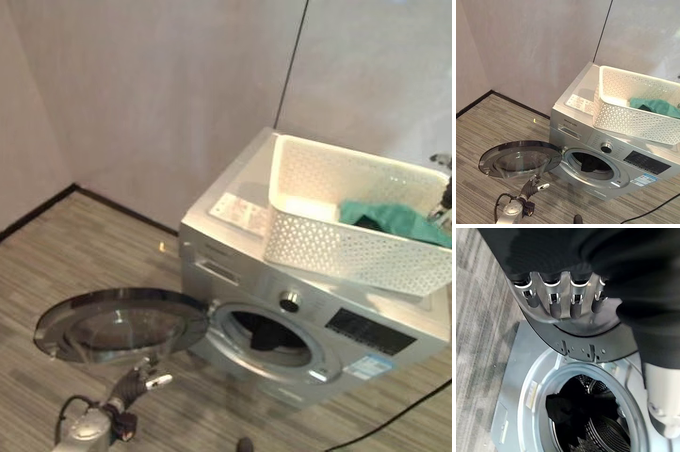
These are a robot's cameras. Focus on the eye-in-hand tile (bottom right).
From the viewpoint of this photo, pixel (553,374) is 48.4 cm away.
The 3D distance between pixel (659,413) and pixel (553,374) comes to 42.2 cm.
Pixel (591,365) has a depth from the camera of 39.2 cm.
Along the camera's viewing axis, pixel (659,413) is 8.2 cm out.
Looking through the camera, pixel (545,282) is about 12.5 cm away.
